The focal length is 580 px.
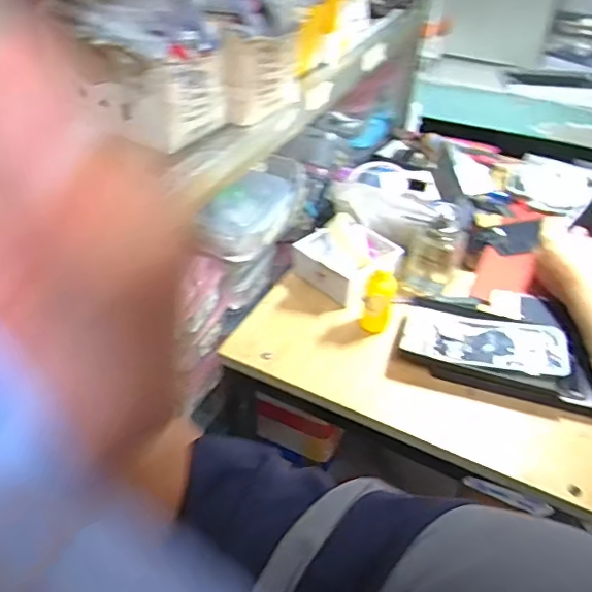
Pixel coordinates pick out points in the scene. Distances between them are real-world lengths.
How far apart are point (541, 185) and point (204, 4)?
1.885ft

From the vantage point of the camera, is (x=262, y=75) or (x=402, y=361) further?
(x=402, y=361)

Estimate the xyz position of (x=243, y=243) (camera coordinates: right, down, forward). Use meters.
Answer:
(-0.066, -0.066, 0.732)

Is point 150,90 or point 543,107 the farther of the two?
point 543,107

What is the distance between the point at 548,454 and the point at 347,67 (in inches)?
20.42

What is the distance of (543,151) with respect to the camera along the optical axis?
35.03 inches

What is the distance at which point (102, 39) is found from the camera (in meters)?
0.528

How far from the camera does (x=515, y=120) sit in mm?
937

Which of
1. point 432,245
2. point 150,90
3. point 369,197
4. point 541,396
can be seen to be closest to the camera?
point 150,90

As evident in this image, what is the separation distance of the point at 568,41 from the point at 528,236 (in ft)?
1.519

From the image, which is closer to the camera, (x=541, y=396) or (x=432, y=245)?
(x=541, y=396)

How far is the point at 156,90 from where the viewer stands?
0.527 meters

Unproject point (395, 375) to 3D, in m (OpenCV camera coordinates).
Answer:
(0.111, 0.089, 0.647)

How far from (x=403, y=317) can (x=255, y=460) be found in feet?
1.310

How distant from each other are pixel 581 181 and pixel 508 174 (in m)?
0.100

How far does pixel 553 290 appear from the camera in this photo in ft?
2.219

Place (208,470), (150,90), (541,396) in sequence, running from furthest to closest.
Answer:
1. (541,396)
2. (150,90)
3. (208,470)

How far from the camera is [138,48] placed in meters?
0.518

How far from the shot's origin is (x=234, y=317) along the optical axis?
0.839 meters

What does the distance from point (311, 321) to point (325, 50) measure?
1.106 ft

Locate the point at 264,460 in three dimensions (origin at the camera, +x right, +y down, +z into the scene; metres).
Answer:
(-0.017, 0.088, 0.312)

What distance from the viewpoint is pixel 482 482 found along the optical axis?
56.7 centimetres

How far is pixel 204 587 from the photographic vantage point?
0.286 feet
